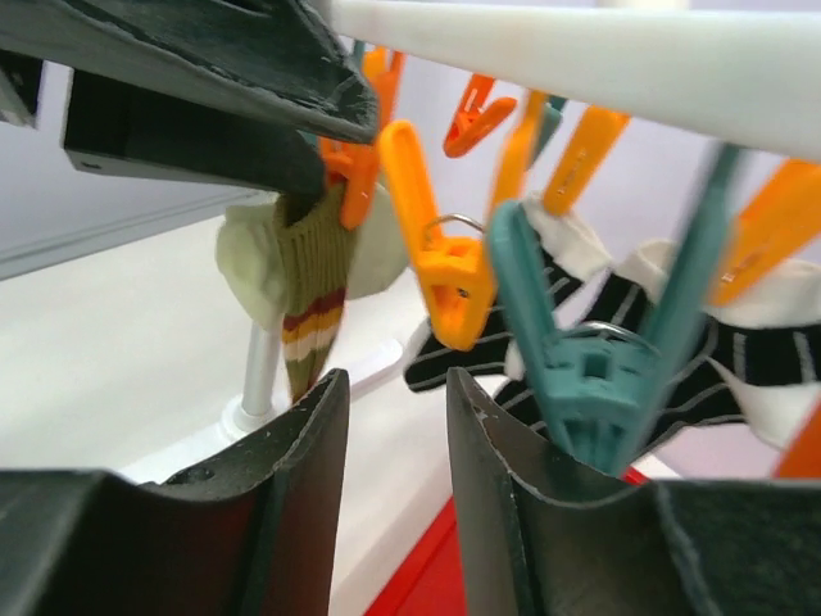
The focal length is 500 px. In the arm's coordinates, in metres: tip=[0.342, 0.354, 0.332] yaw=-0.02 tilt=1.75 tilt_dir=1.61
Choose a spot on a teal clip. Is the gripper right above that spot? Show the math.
Teal clip: at (590, 372)
Spot straight below the gripper: (397, 380)
Offset right in the picture ≈ 0.034 m
Offset up in the picture ≈ -0.025 m
Picture right, in the arm's axes = (cos(yaw), sin(yaw)) = (cos(-0.02), sin(-0.02)) = (1.000, -0.020)
Picture up, in the arm's axes = (-sin(yaw), cos(yaw)) = (0.020, 1.000)
Move = offset right × picture right + offset up × picture up = 0.034 × (1.000, -0.020) + (-0.025) × (0.020, 1.000) = (0.034, -0.026) m
New position = tip + move = (0.342, 0.354) + (0.034, -0.026) = (0.376, 0.328) m
Distance to move = √(0.034² + (-0.026)²) = 0.043 m
Lined up (within 0.02 m)? 0.043 ≥ 0.02, so no
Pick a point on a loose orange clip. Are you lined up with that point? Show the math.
Loose orange clip: at (443, 257)
Spot straight below the gripper: (397, 380)
Offset right in the picture ≈ 0.001 m
Offset up in the picture ≈ 0.007 m
Picture right, in the arm's axes = (cos(yaw), sin(yaw)) = (cos(-0.02), sin(-0.02)) = (1.000, -0.020)
Picture up, in the arm's axes = (-sin(yaw), cos(yaw)) = (0.020, 1.000)
Move = offset right × picture right + offset up × picture up = 0.001 × (1.000, -0.020) + 0.007 × (0.020, 1.000) = (0.001, 0.007) m
New position = tip + move = (0.342, 0.354) + (0.001, 0.007) = (0.343, 0.361) m
Distance to move = √(0.001² + 0.007²) = 0.007 m
Lined up (within 0.02 m)? 0.007 < 0.02, so yes
